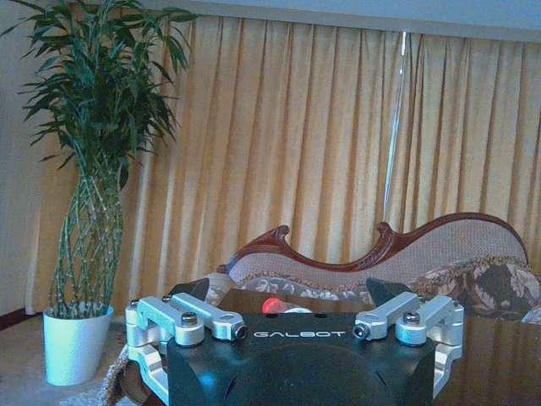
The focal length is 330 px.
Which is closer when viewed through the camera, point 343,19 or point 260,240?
point 260,240

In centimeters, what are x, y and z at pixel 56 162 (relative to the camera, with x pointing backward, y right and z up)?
(-238.9, -157.2, 32.6)

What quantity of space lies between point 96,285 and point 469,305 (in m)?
1.947

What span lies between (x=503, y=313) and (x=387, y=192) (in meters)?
1.061

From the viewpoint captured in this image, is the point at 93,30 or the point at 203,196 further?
the point at 203,196

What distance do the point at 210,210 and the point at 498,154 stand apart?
2.099 m

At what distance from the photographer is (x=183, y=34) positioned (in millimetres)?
2401

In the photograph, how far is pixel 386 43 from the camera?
2367 millimetres

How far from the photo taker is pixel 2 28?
1.961 metres

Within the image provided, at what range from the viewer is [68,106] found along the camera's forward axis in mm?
1627

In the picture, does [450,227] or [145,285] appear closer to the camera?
[450,227]

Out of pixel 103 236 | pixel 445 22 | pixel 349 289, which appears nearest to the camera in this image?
pixel 349 289

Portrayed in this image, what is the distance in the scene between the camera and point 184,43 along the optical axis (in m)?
2.395

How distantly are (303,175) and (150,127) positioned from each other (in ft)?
3.771

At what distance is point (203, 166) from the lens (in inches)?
94.44

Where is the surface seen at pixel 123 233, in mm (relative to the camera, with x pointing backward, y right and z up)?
(-2373, -1068, -181)

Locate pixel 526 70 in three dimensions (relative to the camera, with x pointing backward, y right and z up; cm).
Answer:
(-237.1, 181.9, 98.5)

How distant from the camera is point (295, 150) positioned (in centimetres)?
237.3

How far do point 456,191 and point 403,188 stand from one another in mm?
393

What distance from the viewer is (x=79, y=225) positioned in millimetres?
1697

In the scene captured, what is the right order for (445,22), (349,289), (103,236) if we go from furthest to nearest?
(445,22) > (103,236) > (349,289)

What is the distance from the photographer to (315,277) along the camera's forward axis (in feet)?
5.777

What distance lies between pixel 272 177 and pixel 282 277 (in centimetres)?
93.8
